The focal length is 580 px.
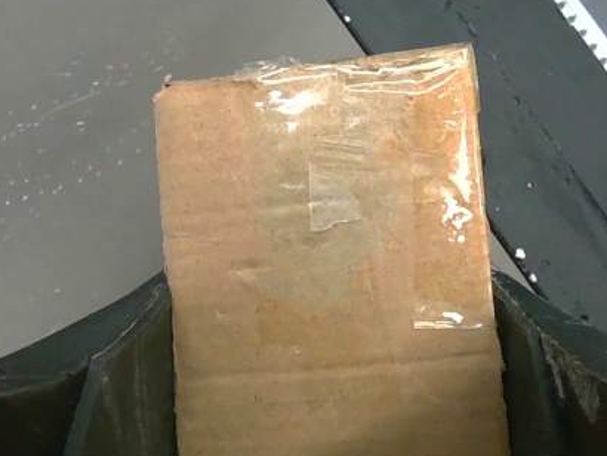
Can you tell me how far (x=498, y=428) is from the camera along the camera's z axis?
10.3 cm

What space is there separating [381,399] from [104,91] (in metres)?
0.336

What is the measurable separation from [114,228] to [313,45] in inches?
6.92

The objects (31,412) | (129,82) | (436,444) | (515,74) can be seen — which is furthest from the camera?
(129,82)

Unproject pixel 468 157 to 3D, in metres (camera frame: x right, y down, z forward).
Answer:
(0.030, -0.013, 0.103)

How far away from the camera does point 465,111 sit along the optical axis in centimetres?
10.3

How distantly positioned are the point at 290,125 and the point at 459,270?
41 millimetres

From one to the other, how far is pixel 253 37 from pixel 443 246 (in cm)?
30.3

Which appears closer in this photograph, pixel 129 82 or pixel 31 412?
pixel 31 412

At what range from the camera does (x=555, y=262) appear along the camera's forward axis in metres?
0.357

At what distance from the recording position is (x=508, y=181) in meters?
0.358

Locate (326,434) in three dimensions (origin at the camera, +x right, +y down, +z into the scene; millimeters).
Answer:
(4, 37, 105)

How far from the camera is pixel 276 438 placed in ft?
0.349

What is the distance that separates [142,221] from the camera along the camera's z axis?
1.251 ft

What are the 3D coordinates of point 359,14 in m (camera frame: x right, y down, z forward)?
(0.036, -0.138, 0.365)

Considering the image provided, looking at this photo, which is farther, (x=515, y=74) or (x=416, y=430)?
(x=515, y=74)

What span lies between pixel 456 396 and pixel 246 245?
0.153ft

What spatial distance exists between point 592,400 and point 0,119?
407 mm

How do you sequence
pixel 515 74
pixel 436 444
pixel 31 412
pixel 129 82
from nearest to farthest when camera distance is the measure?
pixel 31 412 < pixel 436 444 < pixel 515 74 < pixel 129 82

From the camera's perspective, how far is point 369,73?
10.5 cm

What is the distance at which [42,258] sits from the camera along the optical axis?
387 mm

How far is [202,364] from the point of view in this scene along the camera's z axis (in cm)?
11.0

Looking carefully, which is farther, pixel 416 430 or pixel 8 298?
pixel 8 298
